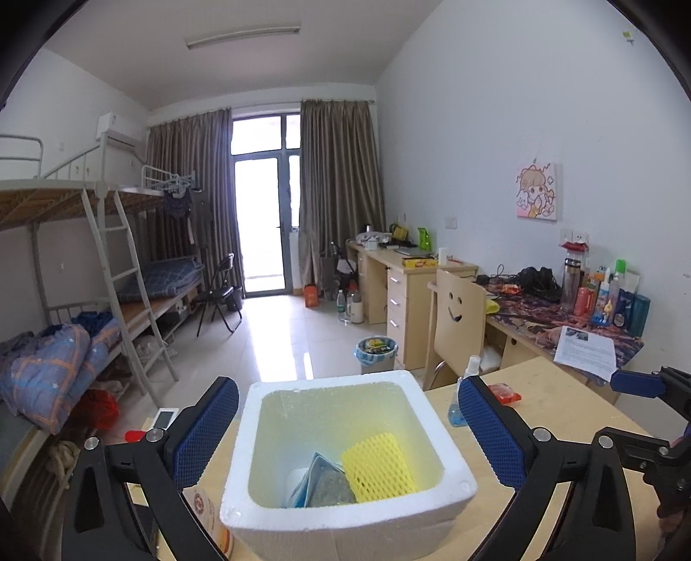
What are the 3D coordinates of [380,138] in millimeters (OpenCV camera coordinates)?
(447, -2236, 3159)

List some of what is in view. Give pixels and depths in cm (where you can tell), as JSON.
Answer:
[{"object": "white foam box", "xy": [346, 514], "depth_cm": 12.9}, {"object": "yellow foam net sleeve", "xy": [378, 468]}, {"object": "bluish-grey soft packet", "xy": [324, 486], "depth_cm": 25.6}]

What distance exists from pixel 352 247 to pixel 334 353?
1434mm

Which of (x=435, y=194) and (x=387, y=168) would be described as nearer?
(x=435, y=194)

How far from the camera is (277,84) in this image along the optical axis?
2.70m

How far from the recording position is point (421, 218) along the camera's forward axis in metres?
2.48

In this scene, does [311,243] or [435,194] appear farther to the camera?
[311,243]

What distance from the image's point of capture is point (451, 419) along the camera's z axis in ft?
1.31

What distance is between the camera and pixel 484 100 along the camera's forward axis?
1211 mm

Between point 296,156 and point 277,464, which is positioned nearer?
point 277,464

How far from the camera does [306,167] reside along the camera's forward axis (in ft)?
10.35

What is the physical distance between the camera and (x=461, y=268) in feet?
5.39

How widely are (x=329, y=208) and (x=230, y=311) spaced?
6.028 feet

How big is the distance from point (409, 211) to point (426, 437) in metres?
2.82

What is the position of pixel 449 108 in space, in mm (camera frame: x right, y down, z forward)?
(817, -1544, 1604)

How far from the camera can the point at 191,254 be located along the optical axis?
10.305 ft

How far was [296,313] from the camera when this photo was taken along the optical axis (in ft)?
9.95

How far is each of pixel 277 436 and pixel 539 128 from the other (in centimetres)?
162.9
